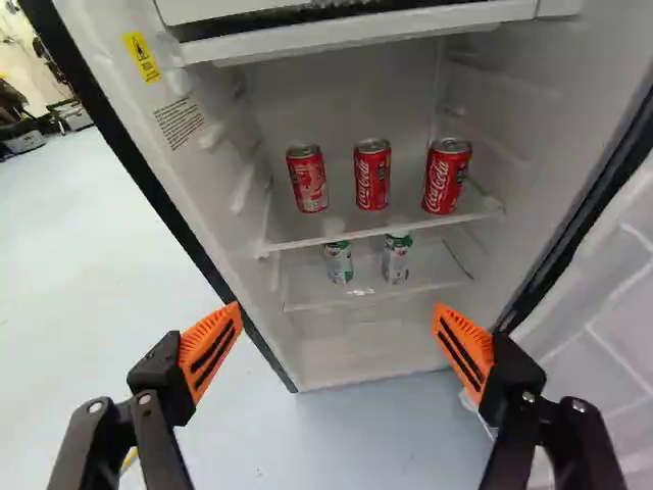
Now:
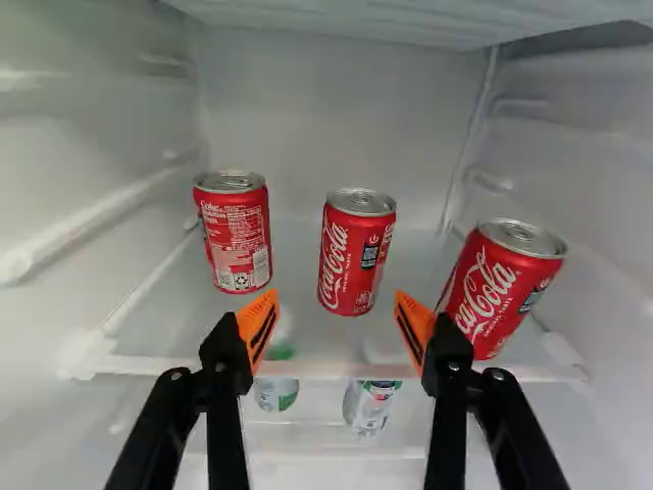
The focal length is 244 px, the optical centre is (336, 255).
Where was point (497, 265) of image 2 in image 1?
[440, 162]
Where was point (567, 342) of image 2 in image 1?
[495, 198]
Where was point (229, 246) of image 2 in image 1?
[309, 185]
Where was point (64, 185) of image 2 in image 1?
[236, 169]
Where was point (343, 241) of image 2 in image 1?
[367, 168]
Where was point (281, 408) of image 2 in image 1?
[347, 280]
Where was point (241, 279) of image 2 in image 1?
[316, 203]
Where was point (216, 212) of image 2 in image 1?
[303, 168]
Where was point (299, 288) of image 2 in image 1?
[343, 207]
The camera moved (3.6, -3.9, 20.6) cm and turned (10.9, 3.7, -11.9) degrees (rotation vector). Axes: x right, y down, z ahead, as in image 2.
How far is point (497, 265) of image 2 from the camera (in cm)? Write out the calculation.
In image 1: (440, 162)
Lens distortion: small
With the camera's turn undone = (440, 162) rotated by (-10.9, -3.7, 11.9) degrees = (429, 233)
Shift in x = 429 - 497 = -68 px
Pixels from centre = 429 - 336 = 93 px
Depth = (focal length * move right - pixels from centre * move ahead) / shift = (244 * 3.6 - 93 * 20.6) / (-68) = (878.4 - 1915.8) / (-68) = -1037.4 / (-68) = 15.3 cm
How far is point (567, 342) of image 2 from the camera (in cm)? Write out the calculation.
In image 1: (495, 198)
Lens distortion: small
With the camera's turn undone = (495, 198) rotated by (-10.9, -3.7, 11.9) degrees = (475, 277)
Shift in x = 475 - 567 = -92 px
Pixels from centre = 475 - 336 = 139 px
Depth = (focal length * move right - pixels from centre * move ahead) / shift = (244 * 3.6 - 139 * 20.6) / (-92) = (878.4 - 2863.4) / (-92) = -1985 / (-92) = 21.6 cm
